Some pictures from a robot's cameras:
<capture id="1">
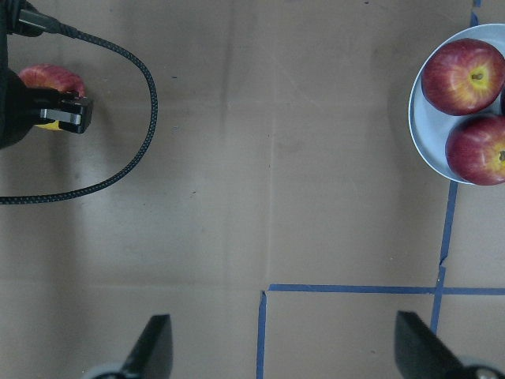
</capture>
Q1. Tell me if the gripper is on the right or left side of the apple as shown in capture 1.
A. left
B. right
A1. A

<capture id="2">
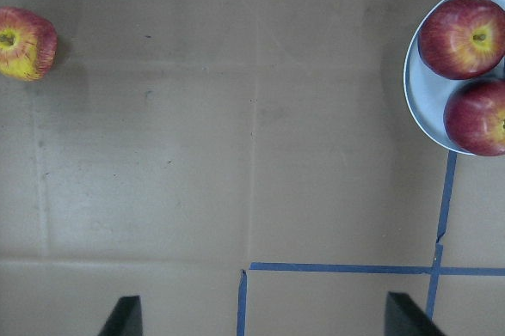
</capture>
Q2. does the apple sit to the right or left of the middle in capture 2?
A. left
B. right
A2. A

